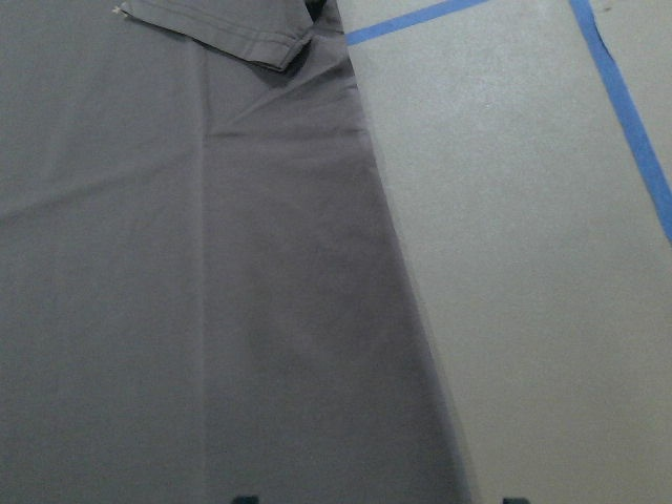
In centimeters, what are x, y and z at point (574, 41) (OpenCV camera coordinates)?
(13.5, -11.9, 27.6)

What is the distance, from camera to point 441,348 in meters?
0.24

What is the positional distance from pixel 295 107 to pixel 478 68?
0.372 feet

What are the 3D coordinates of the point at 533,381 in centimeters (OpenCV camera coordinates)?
(9.1, 6.1, 22.6)

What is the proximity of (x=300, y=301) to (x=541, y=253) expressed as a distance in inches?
5.00

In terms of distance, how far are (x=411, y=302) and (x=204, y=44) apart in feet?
0.79

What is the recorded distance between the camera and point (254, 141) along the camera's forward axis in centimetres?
30.9

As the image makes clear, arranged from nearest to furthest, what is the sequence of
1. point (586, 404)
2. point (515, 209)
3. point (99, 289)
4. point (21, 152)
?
point (586, 404) < point (515, 209) < point (99, 289) < point (21, 152)

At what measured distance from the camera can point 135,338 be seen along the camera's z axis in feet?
0.94

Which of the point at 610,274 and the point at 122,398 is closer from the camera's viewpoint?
the point at 610,274

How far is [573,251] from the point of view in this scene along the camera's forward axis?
0.24 meters

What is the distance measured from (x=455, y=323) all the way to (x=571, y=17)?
0.632 ft

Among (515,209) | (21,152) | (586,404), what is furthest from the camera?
(21,152)

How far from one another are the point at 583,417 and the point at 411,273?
10.3cm

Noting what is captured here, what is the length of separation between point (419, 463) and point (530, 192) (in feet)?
0.48

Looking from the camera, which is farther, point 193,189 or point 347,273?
point 193,189

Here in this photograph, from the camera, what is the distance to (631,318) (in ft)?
0.73

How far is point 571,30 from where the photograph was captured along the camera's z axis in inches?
10.97

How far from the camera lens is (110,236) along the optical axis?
31.6 centimetres

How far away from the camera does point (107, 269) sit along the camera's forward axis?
1.012 ft

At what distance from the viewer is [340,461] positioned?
235mm

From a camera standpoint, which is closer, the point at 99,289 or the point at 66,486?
the point at 66,486

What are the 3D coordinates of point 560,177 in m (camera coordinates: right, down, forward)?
(0.116, -0.038, 0.253)
